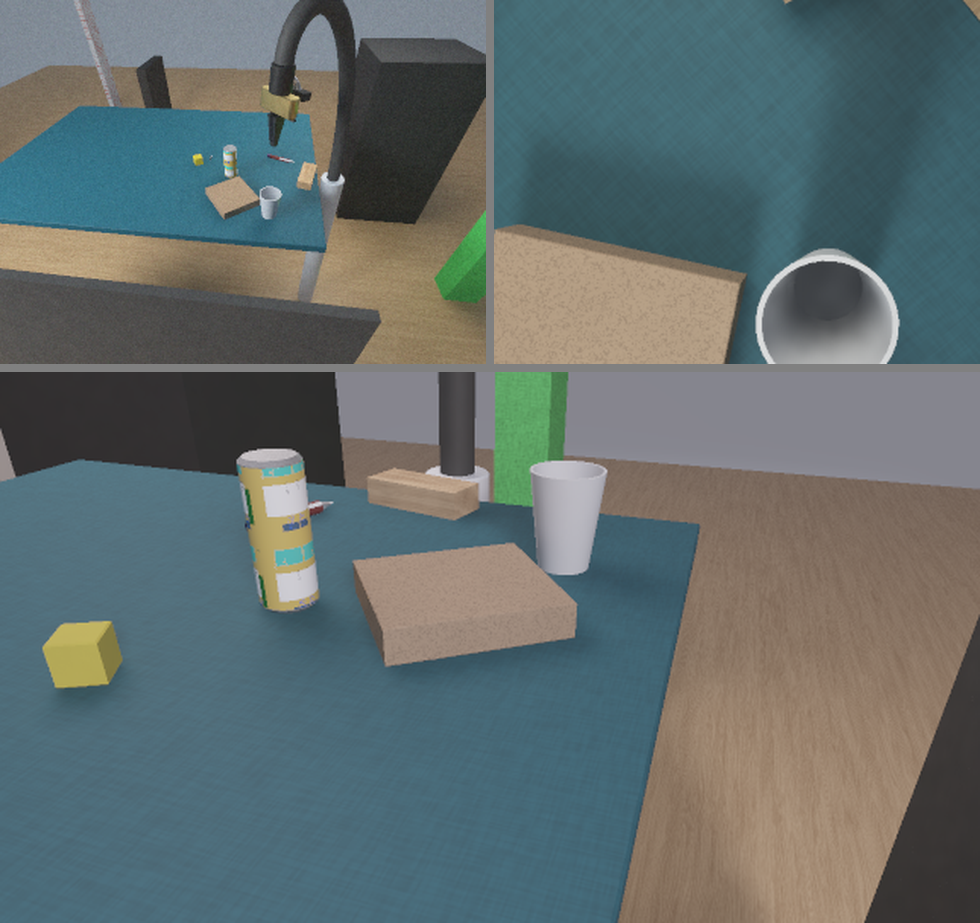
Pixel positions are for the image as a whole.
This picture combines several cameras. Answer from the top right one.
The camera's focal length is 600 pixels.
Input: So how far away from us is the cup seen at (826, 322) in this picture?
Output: I'd say 395 millimeters.
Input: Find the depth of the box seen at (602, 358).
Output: Approximately 396 millimeters.
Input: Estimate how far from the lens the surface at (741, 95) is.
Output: About 408 millimeters from the camera.
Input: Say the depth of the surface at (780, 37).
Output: The camera is 402 millimeters from the surface at (780, 37).
